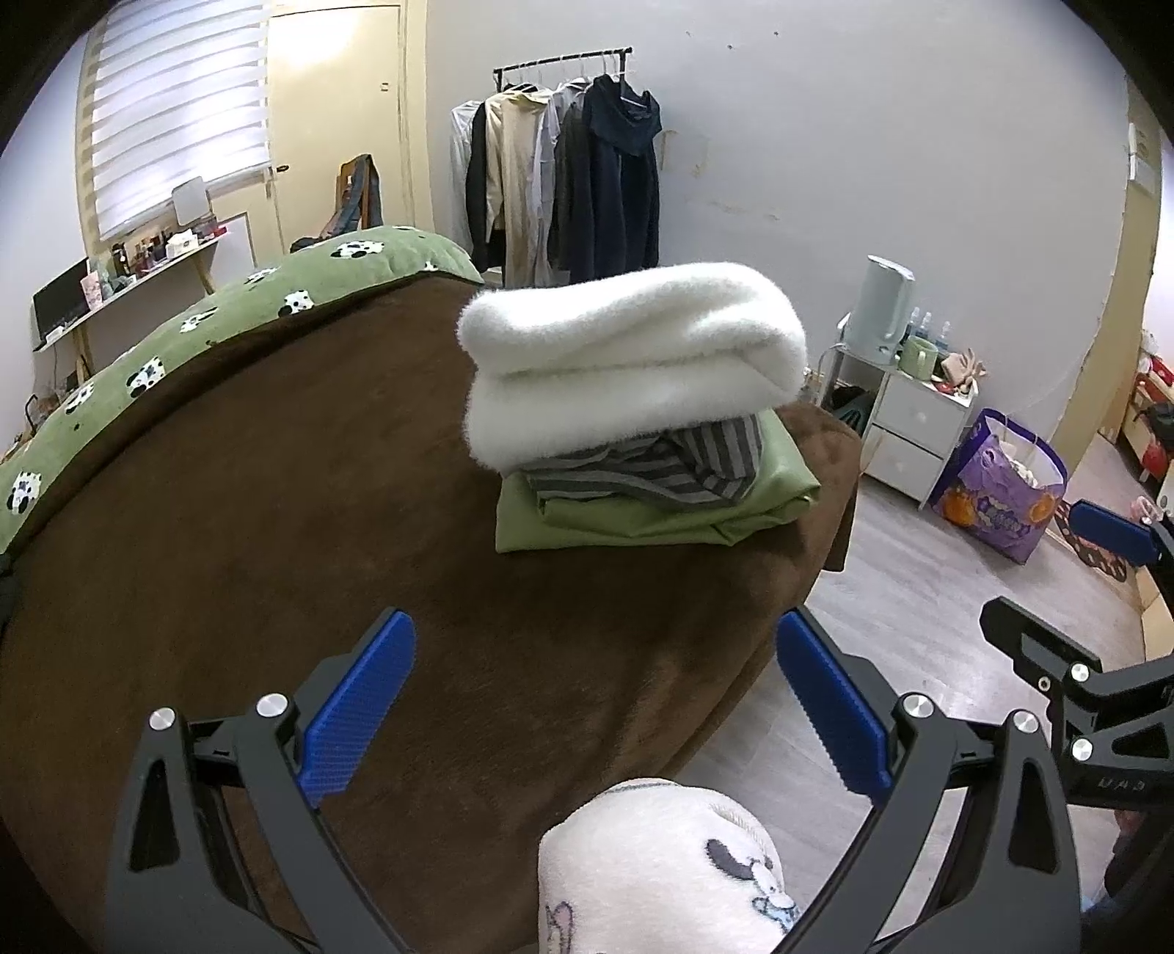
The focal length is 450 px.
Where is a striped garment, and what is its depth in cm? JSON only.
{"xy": [706, 465], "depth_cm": 35.5}
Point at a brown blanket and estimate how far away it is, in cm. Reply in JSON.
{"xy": [312, 494], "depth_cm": 44.4}
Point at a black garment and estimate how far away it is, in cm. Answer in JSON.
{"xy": [486, 253], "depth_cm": 143.5}
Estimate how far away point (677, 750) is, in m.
0.27
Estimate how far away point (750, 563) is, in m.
0.36
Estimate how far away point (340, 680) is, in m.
0.07
